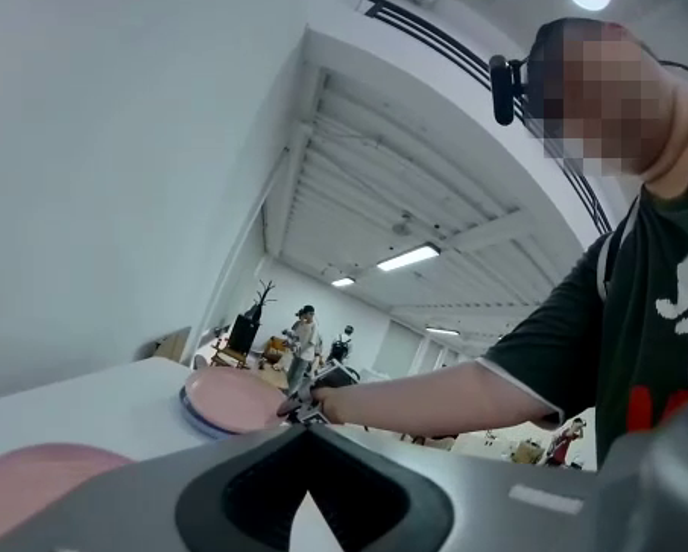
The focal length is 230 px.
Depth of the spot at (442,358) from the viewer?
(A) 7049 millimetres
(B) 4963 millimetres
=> B
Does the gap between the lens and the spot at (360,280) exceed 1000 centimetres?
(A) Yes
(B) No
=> B
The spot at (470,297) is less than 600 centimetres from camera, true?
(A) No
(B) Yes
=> B
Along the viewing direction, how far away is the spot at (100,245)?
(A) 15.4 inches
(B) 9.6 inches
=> A
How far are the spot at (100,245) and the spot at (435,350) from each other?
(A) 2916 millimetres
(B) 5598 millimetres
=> B
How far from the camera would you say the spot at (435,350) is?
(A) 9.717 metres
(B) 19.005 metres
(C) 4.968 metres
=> C
